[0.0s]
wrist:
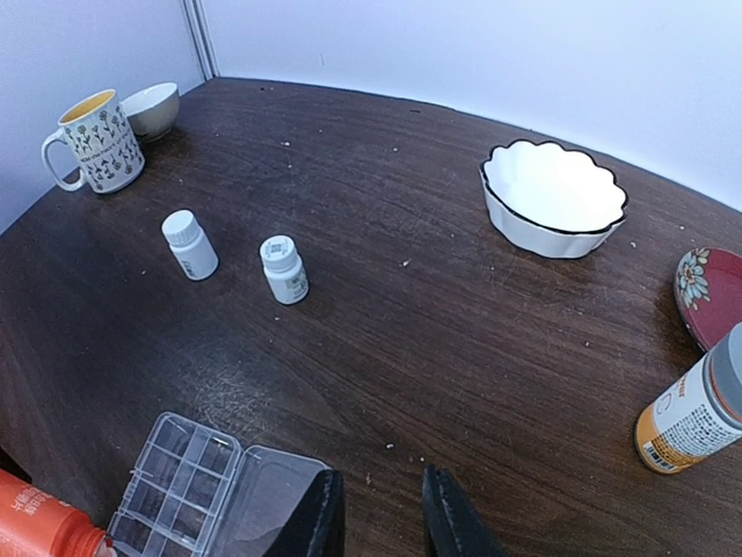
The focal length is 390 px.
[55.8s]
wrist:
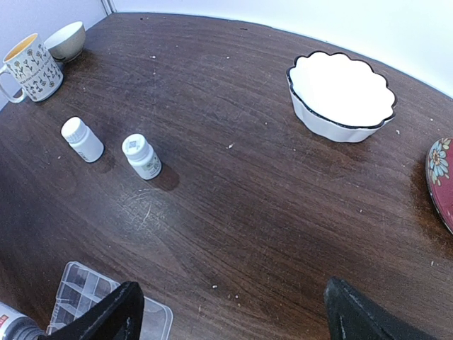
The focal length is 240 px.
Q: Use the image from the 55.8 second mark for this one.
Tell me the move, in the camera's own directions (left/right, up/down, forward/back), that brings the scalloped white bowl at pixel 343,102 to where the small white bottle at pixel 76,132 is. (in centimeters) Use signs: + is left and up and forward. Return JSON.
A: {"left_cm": 32.6, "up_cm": -4.6, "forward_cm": -4.8}
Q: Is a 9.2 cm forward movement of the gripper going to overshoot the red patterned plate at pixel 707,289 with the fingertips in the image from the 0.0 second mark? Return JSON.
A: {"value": false}
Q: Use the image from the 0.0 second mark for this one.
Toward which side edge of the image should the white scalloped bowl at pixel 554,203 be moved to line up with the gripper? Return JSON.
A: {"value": "left"}
